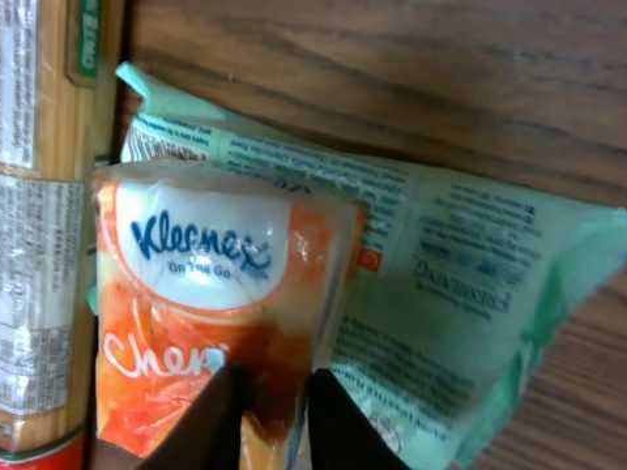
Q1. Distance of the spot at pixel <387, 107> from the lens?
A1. Roughly 0.110 meters

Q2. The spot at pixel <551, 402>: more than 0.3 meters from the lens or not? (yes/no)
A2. No

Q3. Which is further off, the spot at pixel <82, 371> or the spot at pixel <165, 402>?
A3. The spot at pixel <82, 371>

